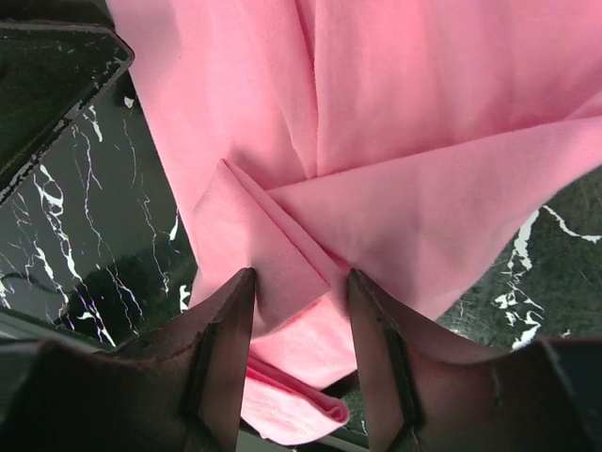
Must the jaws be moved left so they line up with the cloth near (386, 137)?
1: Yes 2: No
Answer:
2: No
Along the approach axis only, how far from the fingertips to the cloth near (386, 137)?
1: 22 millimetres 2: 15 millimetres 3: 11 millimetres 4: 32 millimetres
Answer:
4: 32 millimetres
